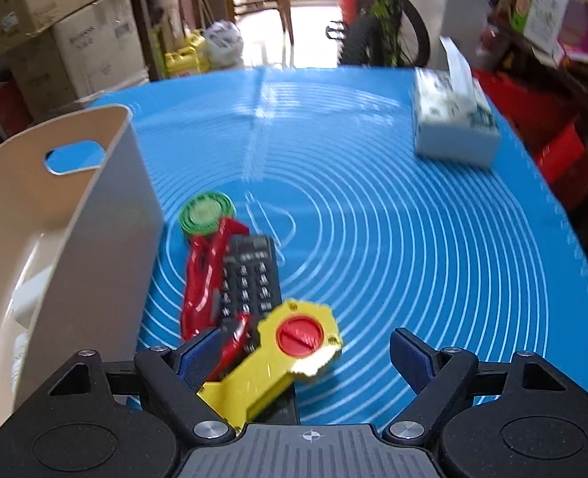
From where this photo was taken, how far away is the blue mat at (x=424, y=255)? 259 millimeters.
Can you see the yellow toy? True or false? True.
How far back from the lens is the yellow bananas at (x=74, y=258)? This photo doesn't show any yellow bananas.
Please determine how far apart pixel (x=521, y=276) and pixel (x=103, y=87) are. 1127 millimeters.
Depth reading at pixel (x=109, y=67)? 847 millimeters.
